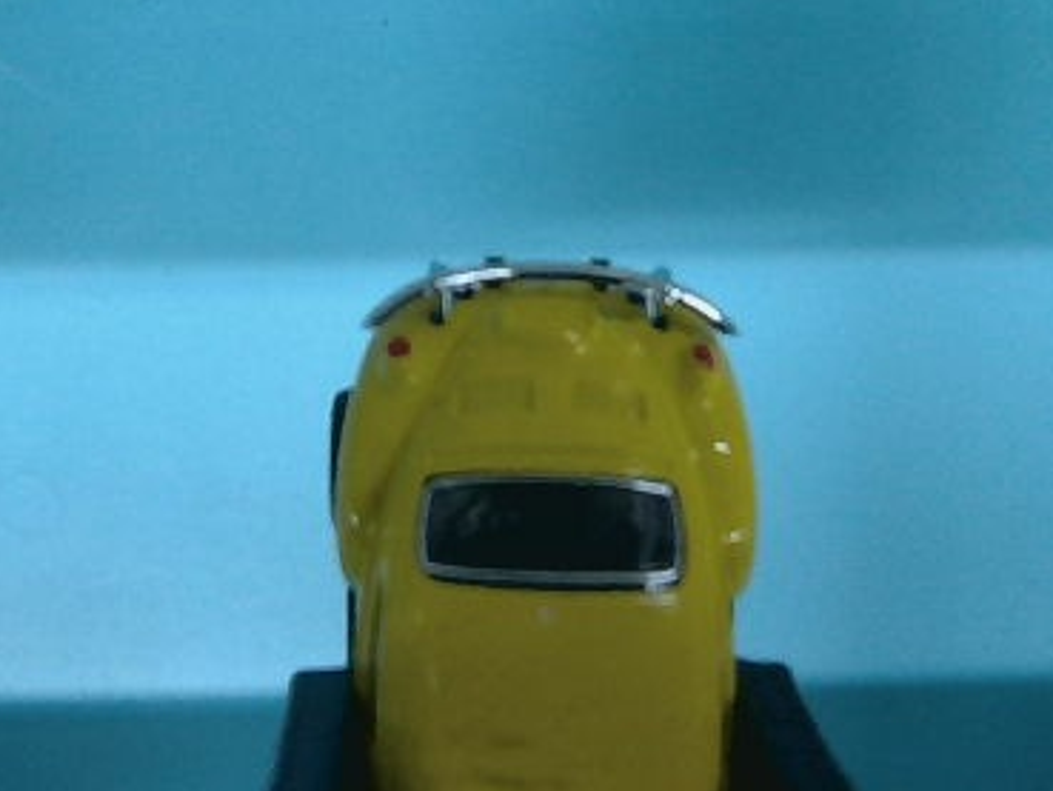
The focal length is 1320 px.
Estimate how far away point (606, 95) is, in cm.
26.1
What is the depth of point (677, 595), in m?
0.13
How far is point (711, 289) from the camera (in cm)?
27.0
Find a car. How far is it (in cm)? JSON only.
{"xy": [543, 581], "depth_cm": 12.6}
